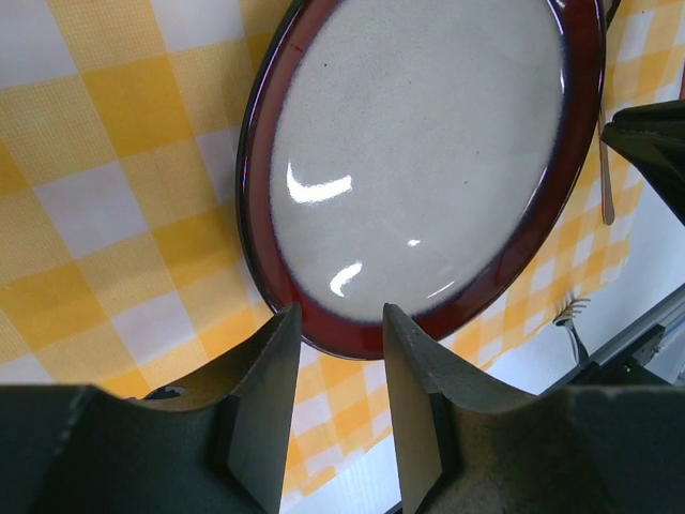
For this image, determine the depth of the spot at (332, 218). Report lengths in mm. roughly 180 mm
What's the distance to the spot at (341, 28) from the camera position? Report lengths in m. roughly 0.143 m
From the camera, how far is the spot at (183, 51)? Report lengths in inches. roughly 5.0 in
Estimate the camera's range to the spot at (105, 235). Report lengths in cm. roughly 13.9 cm
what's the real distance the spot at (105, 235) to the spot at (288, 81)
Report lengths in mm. roughly 80 mm
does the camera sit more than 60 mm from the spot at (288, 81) yes
